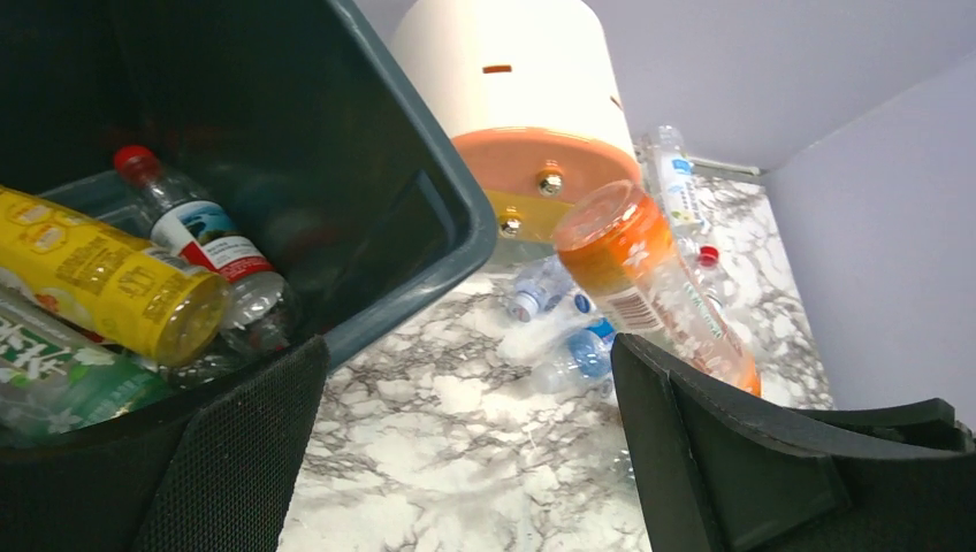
Question: A rangefinder aimed at the marble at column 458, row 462 accidentally measured the yellow-labelled bottle at column 90, row 270 instead. Is the resulting reading for the marble too high or too low?
a) too low
b) too high
Answer: a

Question: Which is nearer the left edge of the frame, the marble or the yellow-labelled bottle at column 90, row 270?
a) the marble
b) the yellow-labelled bottle
Answer: b

Question: If the camera were pointing due north, would the marble be west or east of the yellow-labelled bottle at column 90, row 270?
a) west
b) east
Answer: b

Question: Would lifting the bin at column 256, row 86 straight up in the picture leave it on the right side of the image?
a) yes
b) no
Answer: b

Question: Which of the yellow-labelled bottle at column 90, row 270 or the marble could the wrist camera touch with a shorter straight move?
a) the marble
b) the yellow-labelled bottle
Answer: b

